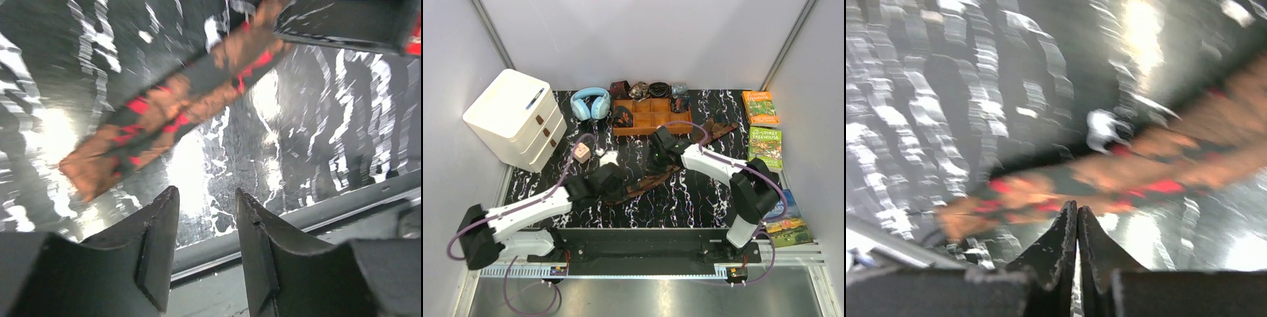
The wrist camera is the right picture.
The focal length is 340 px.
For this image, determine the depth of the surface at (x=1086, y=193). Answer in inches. 8.8 inches from the camera.
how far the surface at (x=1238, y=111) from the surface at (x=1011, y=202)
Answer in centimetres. Somewhere around 17.9 centimetres.
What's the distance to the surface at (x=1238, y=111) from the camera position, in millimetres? Around 152 millimetres.
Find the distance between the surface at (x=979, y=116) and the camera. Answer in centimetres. The depth is 26.1 centimetres.
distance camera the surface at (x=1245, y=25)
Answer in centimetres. It's 14.2 centimetres away.
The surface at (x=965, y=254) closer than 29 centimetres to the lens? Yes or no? No
